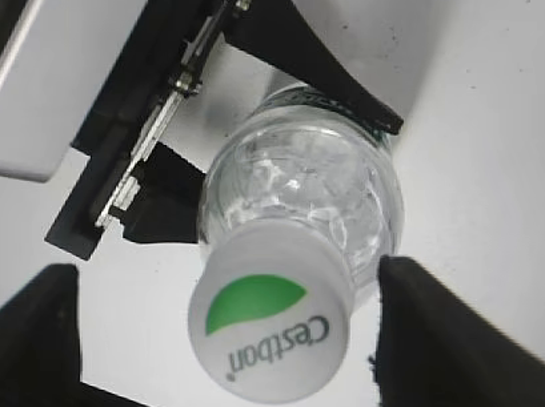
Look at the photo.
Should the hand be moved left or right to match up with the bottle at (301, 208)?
Right
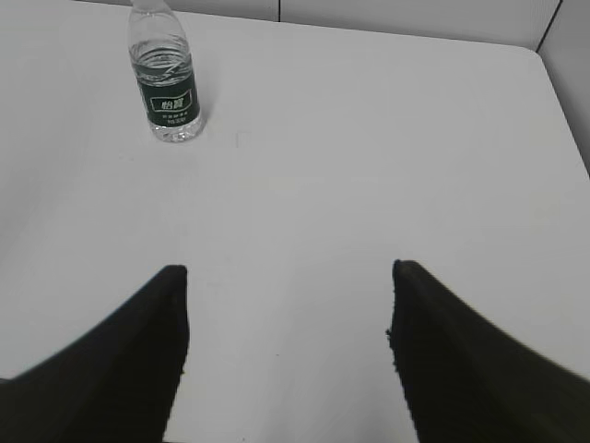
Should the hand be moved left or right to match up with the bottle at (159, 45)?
Left
